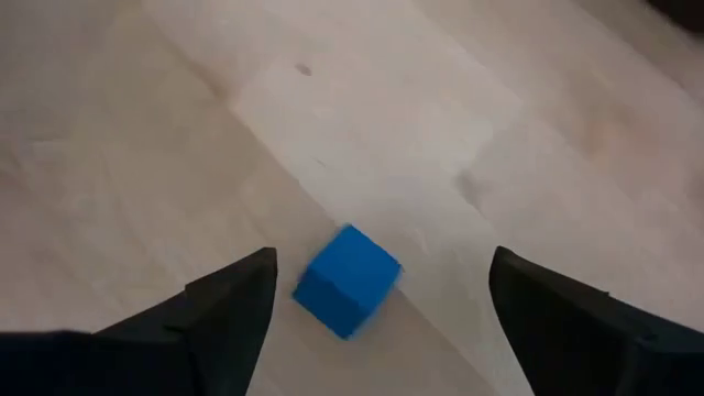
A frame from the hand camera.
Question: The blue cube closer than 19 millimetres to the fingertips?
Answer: Nope

